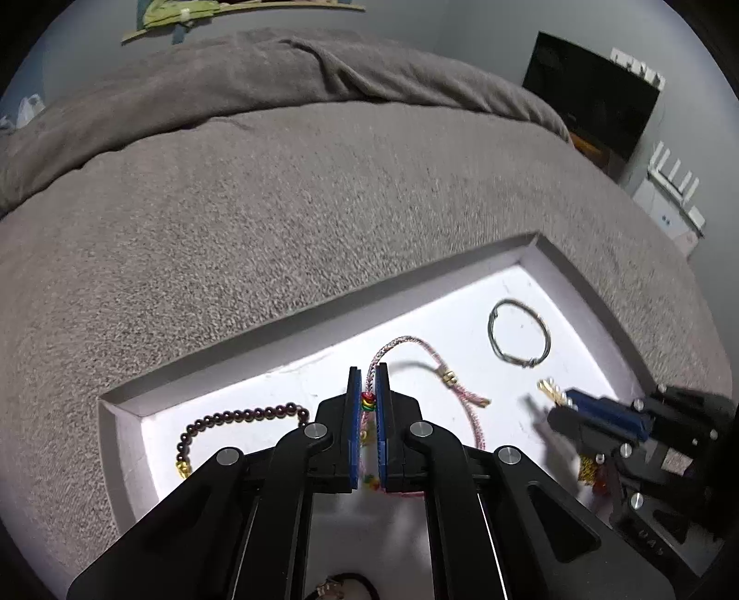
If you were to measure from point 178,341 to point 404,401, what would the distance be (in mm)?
133

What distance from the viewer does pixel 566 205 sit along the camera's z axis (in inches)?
11.74

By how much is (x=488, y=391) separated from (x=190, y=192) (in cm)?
29.8

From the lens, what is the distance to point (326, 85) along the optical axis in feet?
1.230

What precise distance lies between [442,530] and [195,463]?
0.123 meters

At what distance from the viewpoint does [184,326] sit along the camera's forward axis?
0.479ft

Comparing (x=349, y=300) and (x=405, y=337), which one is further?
(x=405, y=337)

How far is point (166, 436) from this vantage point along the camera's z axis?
0.108 metres

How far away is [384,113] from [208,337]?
1.388 ft

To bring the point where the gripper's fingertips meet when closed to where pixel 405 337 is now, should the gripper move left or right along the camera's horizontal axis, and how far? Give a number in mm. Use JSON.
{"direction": "right", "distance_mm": 20}

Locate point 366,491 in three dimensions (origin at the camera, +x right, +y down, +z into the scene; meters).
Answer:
(-0.001, 0.086, 0.111)

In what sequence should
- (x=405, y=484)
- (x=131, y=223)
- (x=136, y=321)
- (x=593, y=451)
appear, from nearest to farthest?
(x=405, y=484) < (x=593, y=451) < (x=136, y=321) < (x=131, y=223)

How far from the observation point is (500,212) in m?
0.253

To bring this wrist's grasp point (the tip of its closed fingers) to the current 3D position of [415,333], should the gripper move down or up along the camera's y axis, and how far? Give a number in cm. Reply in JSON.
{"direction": "up", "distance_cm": 1.9}

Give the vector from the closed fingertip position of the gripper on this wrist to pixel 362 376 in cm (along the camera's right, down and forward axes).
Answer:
(-0.3, 0.2, 1.3)

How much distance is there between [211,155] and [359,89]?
0.959 feet

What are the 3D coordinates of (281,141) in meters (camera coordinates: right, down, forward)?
(-0.107, -0.199, 0.292)

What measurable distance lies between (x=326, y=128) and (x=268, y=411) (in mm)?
349

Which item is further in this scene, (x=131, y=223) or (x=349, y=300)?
(x=131, y=223)

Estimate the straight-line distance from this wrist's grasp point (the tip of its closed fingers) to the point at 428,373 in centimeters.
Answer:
3.6

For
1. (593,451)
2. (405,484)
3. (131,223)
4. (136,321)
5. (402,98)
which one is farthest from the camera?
(402,98)

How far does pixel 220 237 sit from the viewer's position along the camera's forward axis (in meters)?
0.191

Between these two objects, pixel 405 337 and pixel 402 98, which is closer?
pixel 405 337

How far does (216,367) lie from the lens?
116 mm

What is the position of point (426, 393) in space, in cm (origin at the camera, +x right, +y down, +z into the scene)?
(3.0, 4.6, 14.1)

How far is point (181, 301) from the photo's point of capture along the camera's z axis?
156mm

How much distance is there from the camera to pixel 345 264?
188 mm
